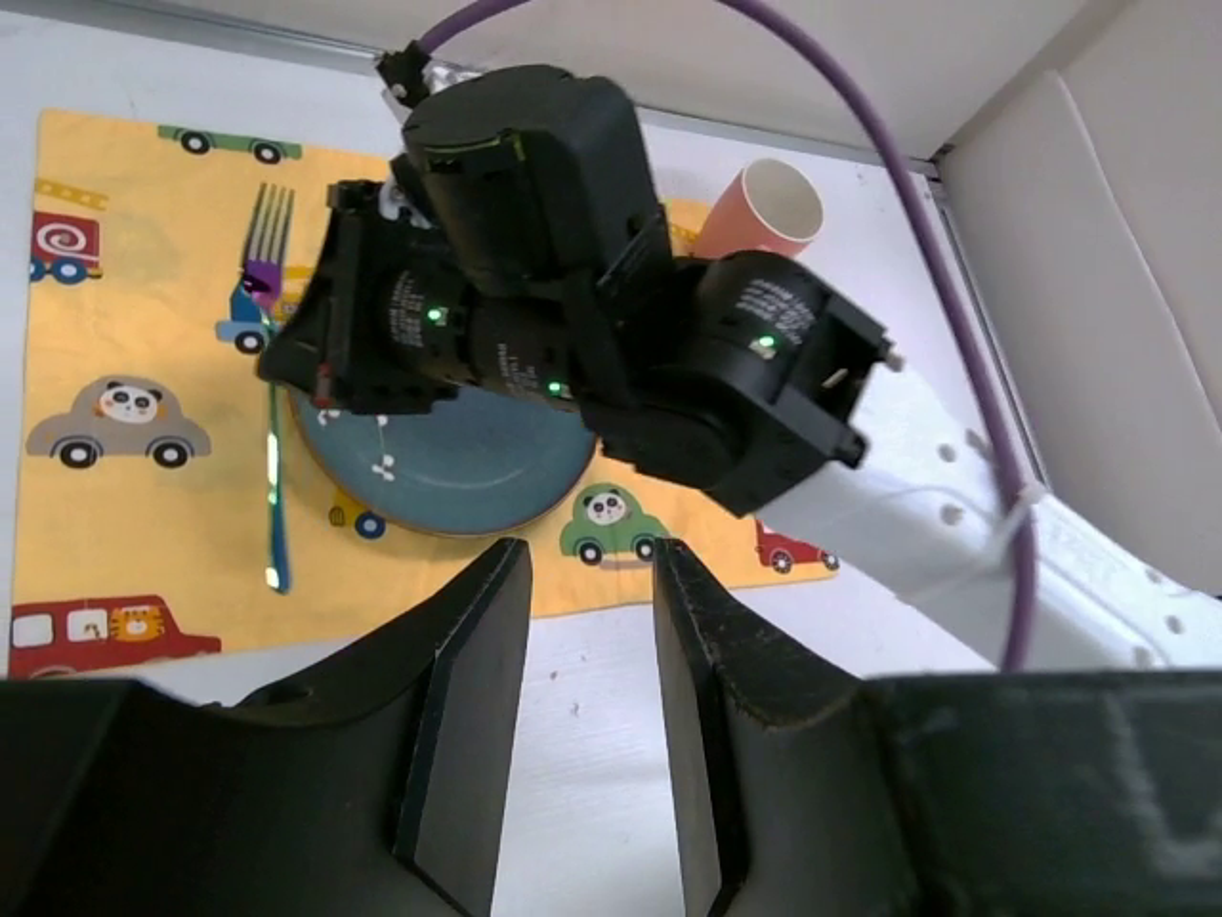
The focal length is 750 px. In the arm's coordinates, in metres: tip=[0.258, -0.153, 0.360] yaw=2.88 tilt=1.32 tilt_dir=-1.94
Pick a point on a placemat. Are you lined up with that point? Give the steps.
Placemat: pixel (142, 491)
Going straight down, the gripper lands at: (369, 712)
Gap right in the picture ≈ -0.144 m
Gap up in the picture ≈ 0.116 m
Picture right, in the arm's axes = (cos(yaw), sin(yaw)) = (cos(2.88), sin(2.88)) = (-0.966, 0.259)
Picture up, in the arm's axes = (-sin(yaw), cos(yaw)) = (-0.259, -0.966)
Move = gap right * picture right + gap up * picture up = -0.144 * (-0.966, 0.259) + 0.116 * (-0.259, -0.966) = (0.109, -0.149) m
Target = tip + move = (0.258, -0.153) + (0.109, -0.149) = (0.367, -0.302) m
Length of the move = sqrt(0.109^2 + (-0.149)^2) = 0.185 m
Lined up (within 0.02 m)? 0.185 >= 0.02, so no
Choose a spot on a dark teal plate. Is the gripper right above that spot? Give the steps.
Dark teal plate: pixel (478, 467)
Going straight down, the gripper lands at: (369, 712)
Gap right in the picture ≈ 0.051 m
Gap up in the picture ≈ 0.162 m
Picture right, in the arm's axes = (cos(yaw), sin(yaw)) = (cos(2.88), sin(2.88)) = (-0.966, 0.259)
Picture up, in the arm's axes = (-sin(yaw), cos(yaw)) = (-0.259, -0.966)
Move = gap right * picture right + gap up * picture up = 0.051 * (-0.966, 0.259) + 0.162 * (-0.259, -0.966) = (-0.091, -0.143) m
Target = tip + move = (0.258, -0.153) + (-0.091, -0.143) = (0.167, -0.296) m
Length of the move = sqrt((-0.091)^2 + (-0.143)^2) = 0.169 m
Lined up (within 0.02 m)? 0.169 >= 0.02, so no
